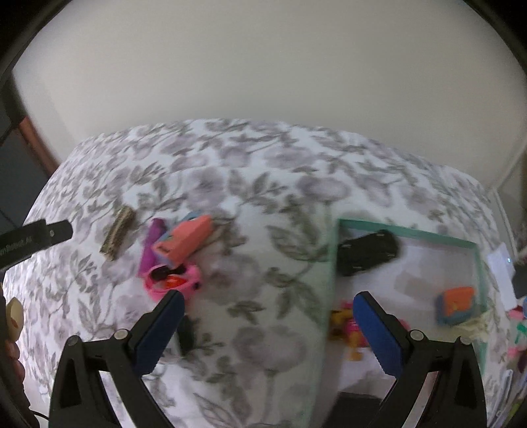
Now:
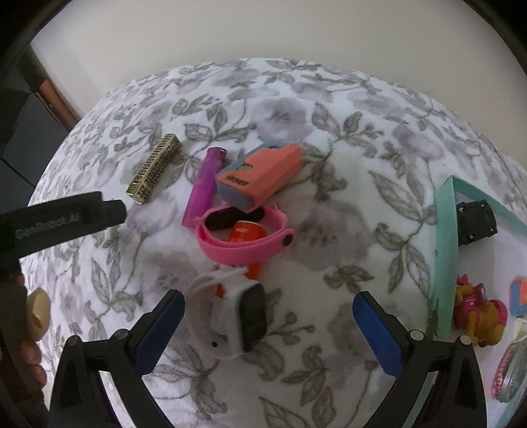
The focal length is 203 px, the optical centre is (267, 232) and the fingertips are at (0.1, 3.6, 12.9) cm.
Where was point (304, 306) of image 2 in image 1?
[215, 329]
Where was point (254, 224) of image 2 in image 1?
[177, 276]
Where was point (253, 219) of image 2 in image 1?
[177, 272]
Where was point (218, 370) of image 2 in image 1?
[166, 373]
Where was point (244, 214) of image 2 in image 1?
[172, 270]
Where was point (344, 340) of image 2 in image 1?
[245, 353]
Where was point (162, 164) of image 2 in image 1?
[123, 230]
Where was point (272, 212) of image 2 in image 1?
[189, 267]
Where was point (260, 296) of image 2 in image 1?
[185, 323]
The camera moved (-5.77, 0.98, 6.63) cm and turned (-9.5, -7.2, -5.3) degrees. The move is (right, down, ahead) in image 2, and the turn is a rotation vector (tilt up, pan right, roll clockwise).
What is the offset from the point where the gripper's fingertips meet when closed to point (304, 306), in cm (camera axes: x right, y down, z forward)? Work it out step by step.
Same point in image 1: (215, 329)
Lens distortion: too large to triangulate
Estimated depth ≈ 12.4 cm
Right of the camera ≈ 2.4 cm
Down from the camera ≈ 4.8 cm
From the fingertips = (right, down, depth) − fingertips = (2.4, 4.8, 12.4) − (0.1, 3.6, 12.9) = (2.3, 1.2, -0.5) cm
If I closed now, would that point be between the fingertips? maybe
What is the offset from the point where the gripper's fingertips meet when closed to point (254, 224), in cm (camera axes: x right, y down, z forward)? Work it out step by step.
Same point in image 1: (177, 276)
Lens distortion: too large to triangulate
Estimated depth ≈ 12.9 cm
Right of the camera = (x − centre x) × depth ÷ focal length = (254 − 267) × 12.9 ÷ 203 = -0.8 cm
Down from the camera = (y − centre y) × depth ÷ focal length = (224 − 232) × 12.9 ÷ 203 = -0.5 cm
From the fingertips = (right, down, depth) − fingertips = (-0.8, -0.5, 12.9) − (0.1, 3.6, 12.9) = (-0.9, -4.1, 0.0) cm
If I closed now, would that point be between the fingertips? no
